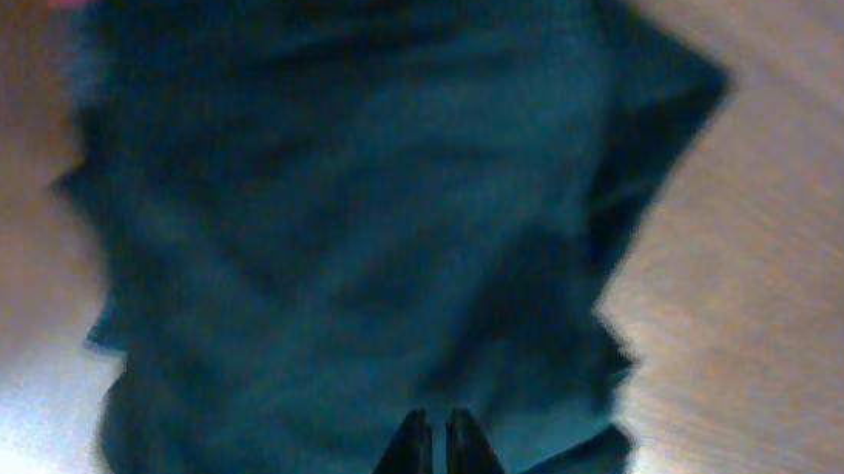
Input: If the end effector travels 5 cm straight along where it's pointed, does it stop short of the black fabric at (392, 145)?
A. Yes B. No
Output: A. Yes
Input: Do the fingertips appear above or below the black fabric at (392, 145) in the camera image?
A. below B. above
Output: A. below
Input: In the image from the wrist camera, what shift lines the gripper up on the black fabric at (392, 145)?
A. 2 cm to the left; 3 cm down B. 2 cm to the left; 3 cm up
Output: B. 2 cm to the left; 3 cm up
